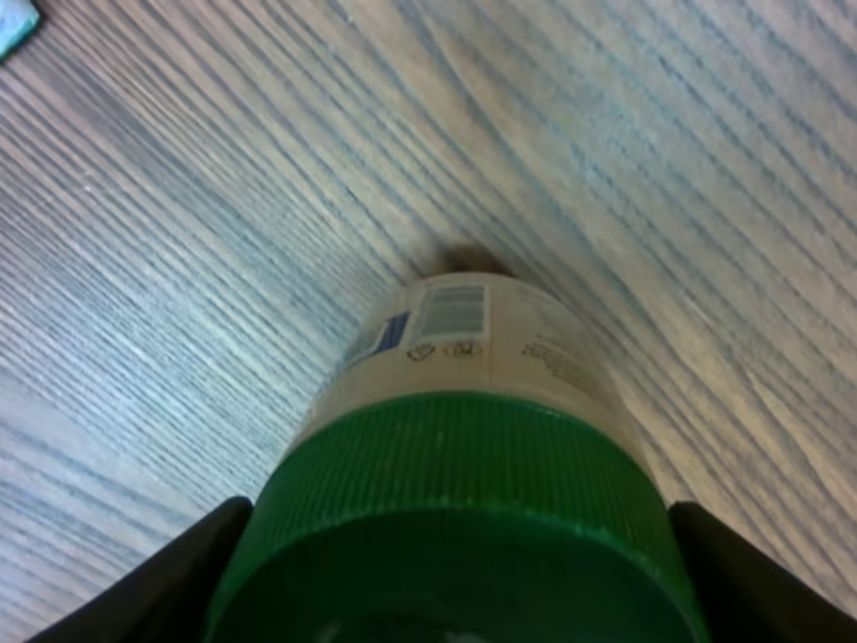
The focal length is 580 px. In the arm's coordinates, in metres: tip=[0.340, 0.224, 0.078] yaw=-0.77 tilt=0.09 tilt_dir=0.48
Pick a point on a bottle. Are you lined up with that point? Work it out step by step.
Bottle: pixel (447, 365)
Where the gripper would land: (471, 342)
Offset right in the picture ≈ -0.005 m
Offset up in the picture ≈ 0.028 m (as if seen from straight overhead; perspective puts the point's pixel below the landing spot)
Picture right, in the arm's axes = (cos(yaw), sin(yaw)) = (cos(-0.77), sin(-0.77)) = (0.718, -0.696)
Picture up, in the arm's axes = (-sin(yaw), cos(yaw)) = (0.696, 0.718)
Move = offset right × picture right + offset up × picture up = -0.005 × (0.718, -0.696) + 0.028 × (0.696, 0.718) = (0.016, 0.024) m
Goal = tip + move = (0.340, 0.224) + (0.016, 0.024) = (0.356, 0.248) m
Distance to move = √(0.016² + 0.024²) = 0.029 m
Lined up (within 0.02 m)? 0.029 ≥ 0.02, so no
